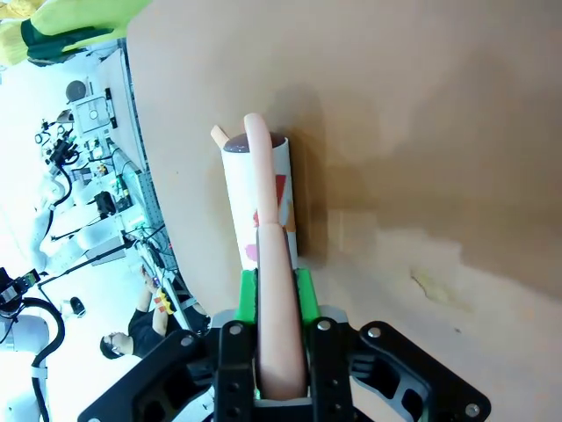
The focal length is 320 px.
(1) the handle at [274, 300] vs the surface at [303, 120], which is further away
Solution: the surface at [303, 120]
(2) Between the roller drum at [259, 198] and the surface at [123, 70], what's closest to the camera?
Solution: the roller drum at [259, 198]
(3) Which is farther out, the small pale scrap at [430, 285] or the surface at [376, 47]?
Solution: the small pale scrap at [430, 285]
